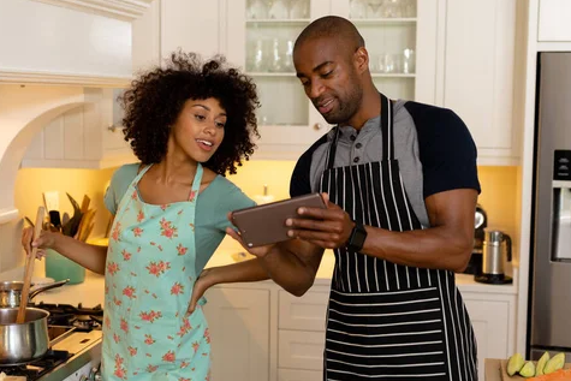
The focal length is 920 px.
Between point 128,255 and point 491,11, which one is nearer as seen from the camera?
point 128,255

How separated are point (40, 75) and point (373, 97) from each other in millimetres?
799

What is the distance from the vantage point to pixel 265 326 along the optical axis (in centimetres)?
359

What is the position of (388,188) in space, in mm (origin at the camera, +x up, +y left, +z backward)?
(5, -237, -2124)

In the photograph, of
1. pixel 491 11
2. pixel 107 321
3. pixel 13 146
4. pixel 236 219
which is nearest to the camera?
pixel 236 219

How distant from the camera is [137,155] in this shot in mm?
2463

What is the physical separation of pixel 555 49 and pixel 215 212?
63.4 inches

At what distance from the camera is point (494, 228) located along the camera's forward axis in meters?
3.95

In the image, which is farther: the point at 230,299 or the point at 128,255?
the point at 230,299

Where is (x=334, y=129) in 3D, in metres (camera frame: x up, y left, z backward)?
(0.15, -0.12, -2.28)

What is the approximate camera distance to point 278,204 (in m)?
1.86

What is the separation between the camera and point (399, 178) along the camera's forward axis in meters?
2.11

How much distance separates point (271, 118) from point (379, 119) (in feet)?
5.20

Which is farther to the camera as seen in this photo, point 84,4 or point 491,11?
point 491,11

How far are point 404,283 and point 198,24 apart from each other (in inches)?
75.4

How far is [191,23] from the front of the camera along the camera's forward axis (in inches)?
146

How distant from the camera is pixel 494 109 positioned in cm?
353

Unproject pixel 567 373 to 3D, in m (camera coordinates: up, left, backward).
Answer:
(-0.40, -0.61, -2.01)

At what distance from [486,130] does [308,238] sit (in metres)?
1.84

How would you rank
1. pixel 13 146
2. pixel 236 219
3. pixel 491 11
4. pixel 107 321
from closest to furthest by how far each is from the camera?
pixel 236 219 < pixel 107 321 < pixel 13 146 < pixel 491 11

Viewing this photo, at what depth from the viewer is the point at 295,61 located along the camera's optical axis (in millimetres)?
2141

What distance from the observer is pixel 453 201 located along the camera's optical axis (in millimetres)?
2053

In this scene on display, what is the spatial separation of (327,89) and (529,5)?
1.51m
